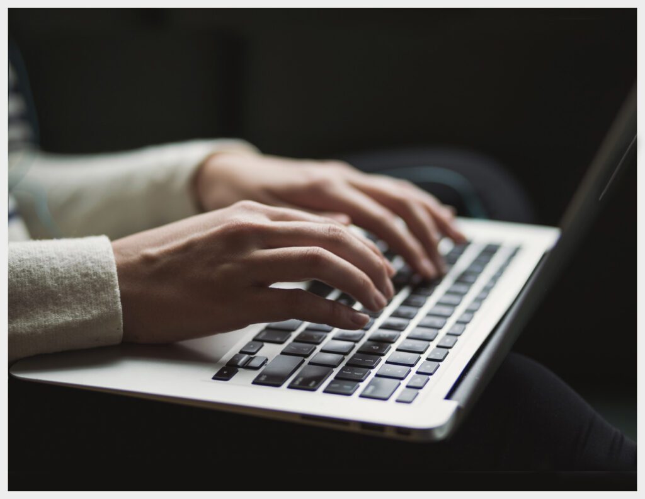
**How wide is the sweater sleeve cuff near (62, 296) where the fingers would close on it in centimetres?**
Approx. 9.1 centimeters.

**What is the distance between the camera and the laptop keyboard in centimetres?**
Approx. 60.0 centimeters.

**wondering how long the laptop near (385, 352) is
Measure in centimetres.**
Approx. 38.4 centimeters.

